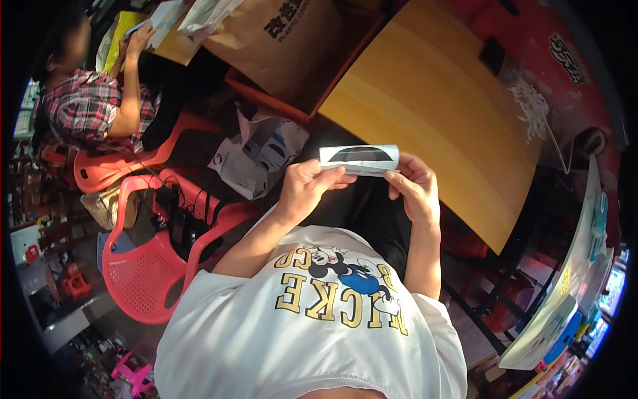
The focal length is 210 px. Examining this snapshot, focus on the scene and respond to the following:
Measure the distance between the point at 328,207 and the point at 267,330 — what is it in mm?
369

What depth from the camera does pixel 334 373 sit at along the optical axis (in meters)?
0.139

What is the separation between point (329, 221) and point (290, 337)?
361mm

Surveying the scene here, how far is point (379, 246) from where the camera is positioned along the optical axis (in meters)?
0.450

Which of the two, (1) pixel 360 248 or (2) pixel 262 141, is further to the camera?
(2) pixel 262 141

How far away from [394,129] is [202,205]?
678mm

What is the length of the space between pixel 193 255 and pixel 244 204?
12.78 inches

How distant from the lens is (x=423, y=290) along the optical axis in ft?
1.096

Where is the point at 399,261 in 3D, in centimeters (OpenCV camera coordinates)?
(17.8, 14.8, 43.5)

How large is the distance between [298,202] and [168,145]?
721 millimetres

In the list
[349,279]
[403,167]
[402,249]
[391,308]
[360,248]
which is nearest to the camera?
[391,308]

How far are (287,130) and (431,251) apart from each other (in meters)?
0.562

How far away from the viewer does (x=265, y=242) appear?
308mm

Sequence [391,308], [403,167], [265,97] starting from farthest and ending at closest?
[265,97] → [403,167] → [391,308]

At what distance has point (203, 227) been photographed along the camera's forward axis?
26.73 inches

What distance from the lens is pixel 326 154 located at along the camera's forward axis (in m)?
0.287

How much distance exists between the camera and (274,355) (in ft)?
0.489

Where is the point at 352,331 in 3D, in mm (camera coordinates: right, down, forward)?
(36, 159, 203)

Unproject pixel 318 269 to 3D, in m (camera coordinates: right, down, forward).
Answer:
(-0.005, 0.101, 0.277)

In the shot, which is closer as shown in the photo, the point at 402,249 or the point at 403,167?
the point at 403,167

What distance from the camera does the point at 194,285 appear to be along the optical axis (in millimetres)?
253

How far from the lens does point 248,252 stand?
0.312m

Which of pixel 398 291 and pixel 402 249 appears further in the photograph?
pixel 402 249
